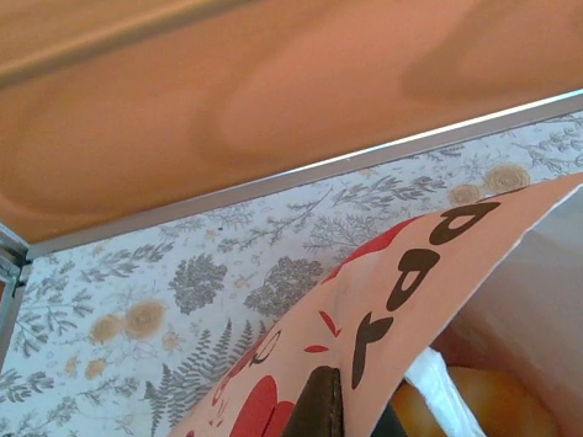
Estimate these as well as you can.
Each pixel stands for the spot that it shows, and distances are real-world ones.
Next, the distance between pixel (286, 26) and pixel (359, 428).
Around 0.399 m.
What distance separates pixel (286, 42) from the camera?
Roughly 0.427 m.
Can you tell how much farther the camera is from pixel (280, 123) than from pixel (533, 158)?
Close to 0.067 m.
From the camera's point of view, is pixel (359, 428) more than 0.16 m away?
No
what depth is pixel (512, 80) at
I'd estimate 0.467 m.
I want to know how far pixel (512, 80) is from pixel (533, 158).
Straight line: 0.093 m.
